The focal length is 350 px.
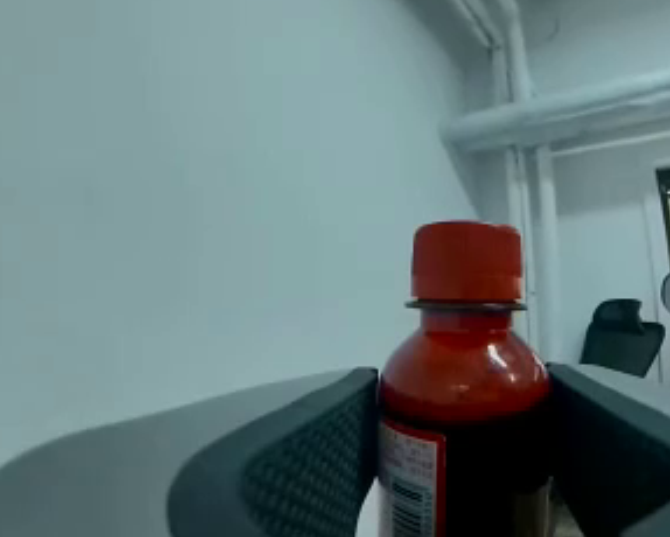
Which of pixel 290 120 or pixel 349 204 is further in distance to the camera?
pixel 349 204

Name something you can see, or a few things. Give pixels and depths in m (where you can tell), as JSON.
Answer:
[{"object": "small bottle", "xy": [461, 454], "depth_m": 0.094}, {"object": "white label", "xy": [407, 496]}]

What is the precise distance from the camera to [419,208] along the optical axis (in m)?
1.614

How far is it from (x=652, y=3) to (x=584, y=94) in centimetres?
99.9

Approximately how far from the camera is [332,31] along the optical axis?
1215mm

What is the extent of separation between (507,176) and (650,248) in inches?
36.17

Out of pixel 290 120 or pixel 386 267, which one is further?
pixel 386 267

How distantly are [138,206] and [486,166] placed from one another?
1.961 m

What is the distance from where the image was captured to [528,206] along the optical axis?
174.1cm

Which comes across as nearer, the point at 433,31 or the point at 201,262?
the point at 201,262

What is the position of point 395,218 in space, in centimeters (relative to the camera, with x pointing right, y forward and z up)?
(25.0, 149.0, 21.0)

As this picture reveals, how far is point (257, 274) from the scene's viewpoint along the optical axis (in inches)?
41.60

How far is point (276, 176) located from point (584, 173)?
66.04 inches

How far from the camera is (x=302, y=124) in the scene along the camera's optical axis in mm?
1149

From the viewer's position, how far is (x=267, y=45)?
103.0 cm

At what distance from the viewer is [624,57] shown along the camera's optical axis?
1268 millimetres

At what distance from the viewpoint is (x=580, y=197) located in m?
1.635

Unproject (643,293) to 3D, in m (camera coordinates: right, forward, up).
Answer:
(1.584, 1.421, -0.215)
